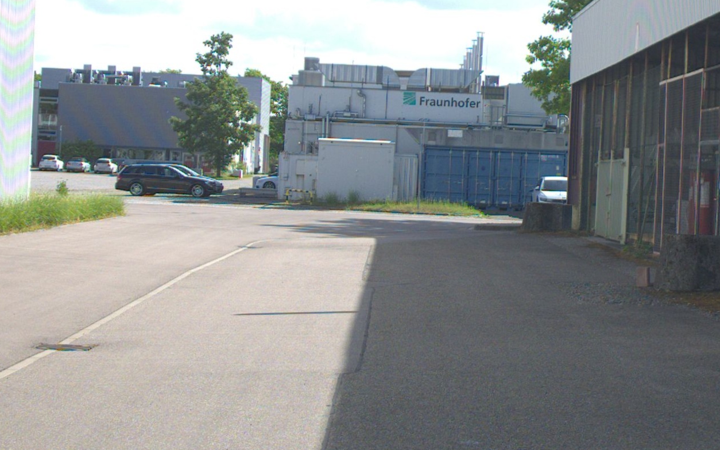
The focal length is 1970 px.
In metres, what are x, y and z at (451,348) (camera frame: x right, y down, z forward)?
(0.79, 1.06, 16.94)

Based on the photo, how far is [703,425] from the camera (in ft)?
39.2

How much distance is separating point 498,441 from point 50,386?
4100mm

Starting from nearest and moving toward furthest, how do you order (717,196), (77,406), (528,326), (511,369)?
1. (77,406)
2. (511,369)
3. (528,326)
4. (717,196)

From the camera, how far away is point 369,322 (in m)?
19.8

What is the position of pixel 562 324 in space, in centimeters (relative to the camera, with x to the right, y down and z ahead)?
(203, 99, 1967)

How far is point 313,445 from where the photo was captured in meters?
10.7

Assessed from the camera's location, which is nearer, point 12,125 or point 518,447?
point 518,447

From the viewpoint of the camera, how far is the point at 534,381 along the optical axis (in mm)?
14247

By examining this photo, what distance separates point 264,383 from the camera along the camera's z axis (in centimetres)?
1398

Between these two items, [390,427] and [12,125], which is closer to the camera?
[390,427]

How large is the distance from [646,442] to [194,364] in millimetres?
5248

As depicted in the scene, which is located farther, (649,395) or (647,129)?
(647,129)

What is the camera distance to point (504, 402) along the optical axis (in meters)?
12.9

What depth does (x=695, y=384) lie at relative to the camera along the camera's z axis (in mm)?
14287

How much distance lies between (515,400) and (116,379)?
123 inches

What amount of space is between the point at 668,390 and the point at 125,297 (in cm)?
1032

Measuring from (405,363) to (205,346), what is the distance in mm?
2485

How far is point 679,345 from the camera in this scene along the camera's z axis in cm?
1761

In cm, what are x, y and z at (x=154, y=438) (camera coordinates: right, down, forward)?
(-116, 119, 1112)

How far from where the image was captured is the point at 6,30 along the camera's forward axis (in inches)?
1828

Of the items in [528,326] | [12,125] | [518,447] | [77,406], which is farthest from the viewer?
[12,125]

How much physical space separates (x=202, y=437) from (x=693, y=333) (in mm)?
8768
